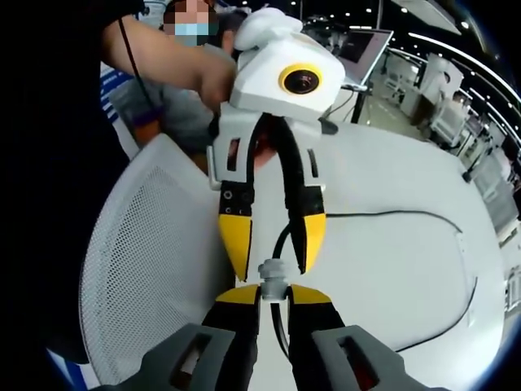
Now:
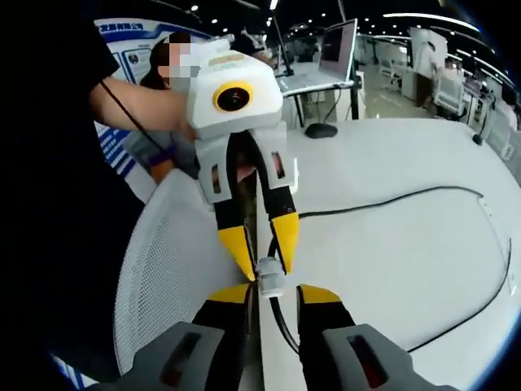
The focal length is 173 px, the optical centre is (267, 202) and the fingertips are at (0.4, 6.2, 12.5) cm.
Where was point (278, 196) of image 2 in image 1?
[310, 195]
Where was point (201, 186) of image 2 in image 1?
[213, 158]
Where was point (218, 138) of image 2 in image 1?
[252, 112]
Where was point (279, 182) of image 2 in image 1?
[313, 180]
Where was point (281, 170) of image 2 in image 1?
[314, 169]
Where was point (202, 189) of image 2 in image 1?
[212, 161]
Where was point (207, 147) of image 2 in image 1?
[234, 116]
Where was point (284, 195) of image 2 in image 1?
[316, 194]
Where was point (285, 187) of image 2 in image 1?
[317, 187]
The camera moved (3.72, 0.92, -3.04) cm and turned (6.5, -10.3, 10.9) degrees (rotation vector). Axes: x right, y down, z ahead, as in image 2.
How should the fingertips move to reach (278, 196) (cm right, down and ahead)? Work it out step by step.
In image 1: (310, 195)
Lens distortion: small
Without the rotation = (310, 195) rotated by (-6.5, 10.3, -10.9) degrees = (344, 203)
Disparity in x = 344 - 278 = 66 px
Pixels from centre = 344 - 267 = 77 px
Depth = (focal length * move right - pixels from centre * move ahead) / disparity = (173 * 3.72 - 77 * (-3.04)) / 66 = (643.56 - (-234.08)) / 66 = 877.64 / 66 = 13.3 cm
Right of the camera = (x - centre x) * depth / focal length = (278 - 267) * 13.3 / 173 = 0.8 cm
Down from the camera = (y - centre y) * depth / focal length = (196 - 202) * 13.3 / 173 = -0.5 cm
Offset = (right, down, depth) - fingertips = (0.8, -0.5, 13.3) - (0.4, 6.2, 12.5) = (0.4, -6.7, 0.8) cm
Would closing now pinch that exact spot? no
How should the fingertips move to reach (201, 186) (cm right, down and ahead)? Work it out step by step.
In image 1: (213, 158)
Lens distortion: small
Without the rotation = (213, 158) rotated by (-6.5, 10.3, -10.9) degrees = (241, 187)
Disparity in x = 241 - 201 = 40 px
Pixels from centre = 241 - 267 = -26 px
Depth = (focal length * move right - pixels from centre * move ahead) / disparity = (173 * 3.72 - (-26) * (-3.04)) / 40 = (643.56 - 79.04) / 40 = 564.52 / 40 = 14.1 cm
Right of the camera: about -5.7 cm
Down from the camera: about -1.3 cm
Offset = (right, down, depth) - fingertips = (-5.7, -1.3, 14.1) - (0.4, 6.2, 12.5) = (-6.1, -7.5, 1.6) cm
Would closing now pinch that exact spot? no
